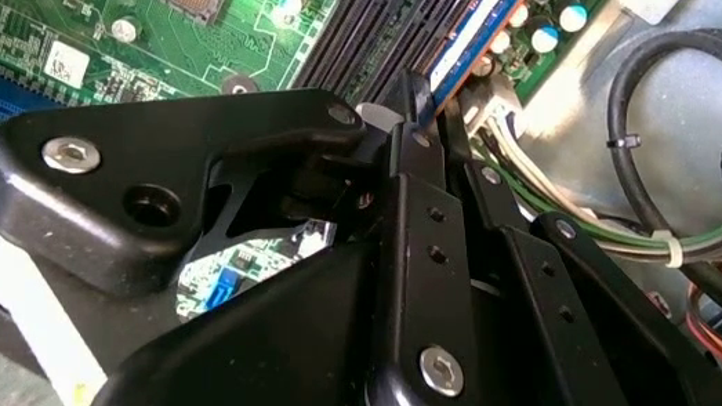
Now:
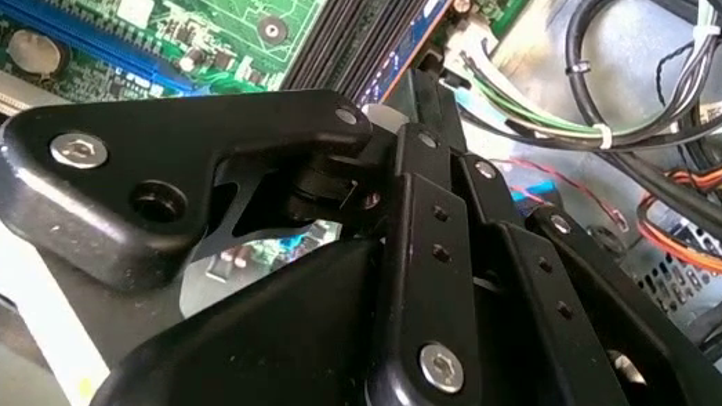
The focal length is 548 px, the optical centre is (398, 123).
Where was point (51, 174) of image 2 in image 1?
on the gripper
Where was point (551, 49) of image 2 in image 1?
[588, 115]
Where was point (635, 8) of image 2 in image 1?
[696, 67]
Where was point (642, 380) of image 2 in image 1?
on the gripper
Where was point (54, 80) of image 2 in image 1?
out of view
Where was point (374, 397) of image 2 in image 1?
on the gripper
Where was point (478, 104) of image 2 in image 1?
hidden
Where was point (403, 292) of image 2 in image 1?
on the gripper
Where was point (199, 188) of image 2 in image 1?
on the gripper
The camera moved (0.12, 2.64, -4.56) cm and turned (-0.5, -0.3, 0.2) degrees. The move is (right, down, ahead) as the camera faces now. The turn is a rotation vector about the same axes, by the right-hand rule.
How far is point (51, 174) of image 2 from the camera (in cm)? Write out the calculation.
Same point in image 1: it moves with the camera, so can't triangulate
Estimated depth: about 6.4 cm
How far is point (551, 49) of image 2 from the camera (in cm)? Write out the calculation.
Same point in image 1: (588, 115)
Lens distortion: small
Corrected for the turn = (588, 115) rotated by (0.5, 0.3, -0.2) degrees = (591, 110)
Disparity in y = 110 - 49 = 61 px
Pixels from centre = 110 - 123 = -13 px
Depth = (focal length * move down - pixels from centre * move ahead) / disparity = (548 * 2.64 - (-13) * (-4.56)) / 61 = (1446.72 - 59.28) / 61 = 1387.44 / 61 = 22.7 cm
